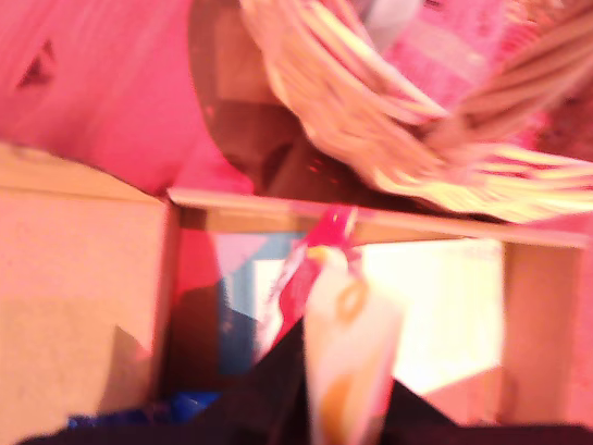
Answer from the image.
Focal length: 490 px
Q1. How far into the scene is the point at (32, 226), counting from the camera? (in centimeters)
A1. Estimated at 20.2 centimeters.

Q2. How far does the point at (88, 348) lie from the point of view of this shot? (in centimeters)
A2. Looks like 20.7 centimeters.

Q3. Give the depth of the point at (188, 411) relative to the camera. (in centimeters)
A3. Estimated at 20.9 centimeters.

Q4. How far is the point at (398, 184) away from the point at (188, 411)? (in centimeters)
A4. About 13.2 centimeters.

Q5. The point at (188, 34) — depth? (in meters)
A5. I'd estimate 0.272 meters.

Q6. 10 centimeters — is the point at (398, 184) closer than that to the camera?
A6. no

